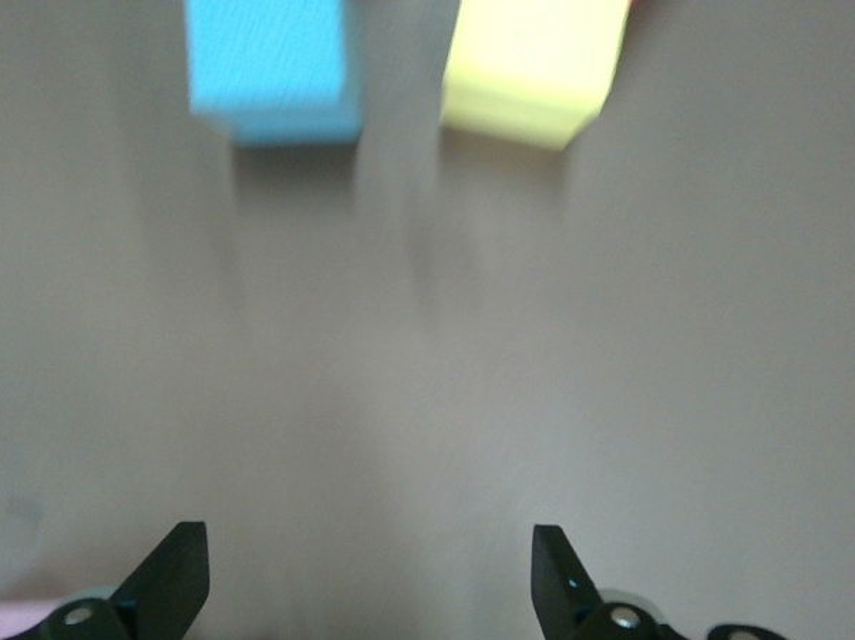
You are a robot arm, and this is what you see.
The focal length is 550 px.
Q1. distance from fingertips to the yellow block at (531, 63) in inches? No need to be exact. Tell me briefly.
A1. Something like 7 inches.

Q2. vertical gripper-frame offset to the blue block at (275, 67) in inches? No need to be exact. Tell me briefly.
A2. Looks like 7 inches up.

Q3. Should the end effector go left or right so it's aligned with the blue block at (275, 67)? Tell me briefly.
A3. Left, judging by the image.

Q4. Teleop check — nudging the hand 5 inches forward, would it still be short of the blue block at (275, 67)?
A4. No

